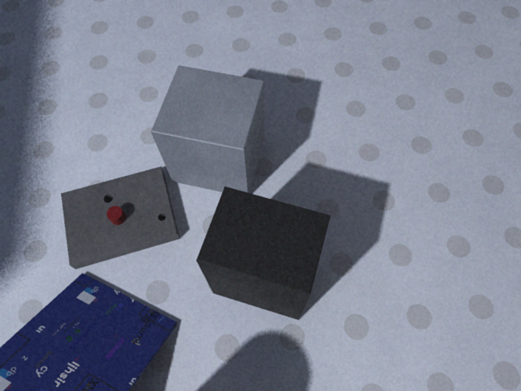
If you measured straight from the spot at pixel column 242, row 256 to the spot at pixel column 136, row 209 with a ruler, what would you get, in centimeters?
14.4cm
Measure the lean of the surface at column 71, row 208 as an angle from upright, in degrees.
90°
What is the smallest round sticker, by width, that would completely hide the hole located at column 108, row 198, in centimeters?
0.8cm
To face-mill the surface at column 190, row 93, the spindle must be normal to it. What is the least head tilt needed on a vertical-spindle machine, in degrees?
0°
